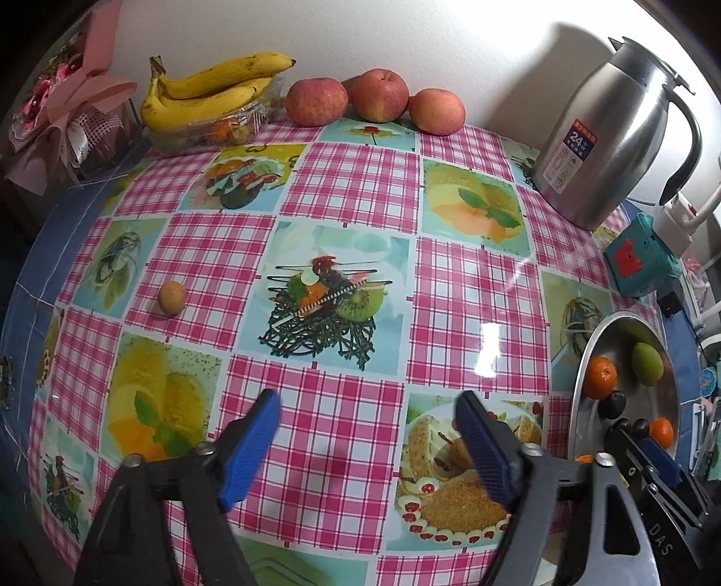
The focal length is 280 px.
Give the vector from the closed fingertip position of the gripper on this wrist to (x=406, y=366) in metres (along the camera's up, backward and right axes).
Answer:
(0.002, -0.055, 0.028)

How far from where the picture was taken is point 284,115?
305 millimetres

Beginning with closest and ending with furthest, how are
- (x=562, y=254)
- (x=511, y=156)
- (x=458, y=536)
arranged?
(x=458, y=536)
(x=562, y=254)
(x=511, y=156)

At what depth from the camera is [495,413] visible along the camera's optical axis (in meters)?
0.18

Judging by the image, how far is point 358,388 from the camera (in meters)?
0.18

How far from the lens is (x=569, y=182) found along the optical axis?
0.23m

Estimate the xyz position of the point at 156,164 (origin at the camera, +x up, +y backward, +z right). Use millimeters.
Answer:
(214, -259, -292)

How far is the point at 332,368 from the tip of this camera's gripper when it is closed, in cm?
5.5

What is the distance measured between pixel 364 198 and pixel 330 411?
0.603 feet

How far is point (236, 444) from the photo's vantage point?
0.07m

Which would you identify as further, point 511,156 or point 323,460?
point 511,156

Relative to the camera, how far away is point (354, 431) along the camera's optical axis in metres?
0.17

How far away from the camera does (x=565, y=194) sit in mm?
243

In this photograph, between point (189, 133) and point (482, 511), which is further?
point (189, 133)

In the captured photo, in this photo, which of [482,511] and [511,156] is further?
[511,156]

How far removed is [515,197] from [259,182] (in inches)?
10.88

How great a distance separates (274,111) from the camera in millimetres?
284

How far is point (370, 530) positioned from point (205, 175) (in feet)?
1.20

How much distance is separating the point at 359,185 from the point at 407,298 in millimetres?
124

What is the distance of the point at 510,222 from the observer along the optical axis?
0.799 ft

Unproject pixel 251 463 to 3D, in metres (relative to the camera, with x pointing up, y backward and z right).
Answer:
(-0.044, -0.070, -0.034)

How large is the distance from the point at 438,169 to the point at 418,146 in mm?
48

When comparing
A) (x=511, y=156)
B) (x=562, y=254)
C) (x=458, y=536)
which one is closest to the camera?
(x=458, y=536)

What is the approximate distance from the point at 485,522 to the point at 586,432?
0.12 meters

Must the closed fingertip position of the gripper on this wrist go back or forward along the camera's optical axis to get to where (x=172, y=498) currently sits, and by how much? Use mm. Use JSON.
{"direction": "back", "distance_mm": 80}

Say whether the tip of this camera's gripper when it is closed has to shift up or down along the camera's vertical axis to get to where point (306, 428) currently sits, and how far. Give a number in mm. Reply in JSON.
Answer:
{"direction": "down", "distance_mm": 37}

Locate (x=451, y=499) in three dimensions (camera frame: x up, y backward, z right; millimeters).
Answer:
(-124, -152, 59)
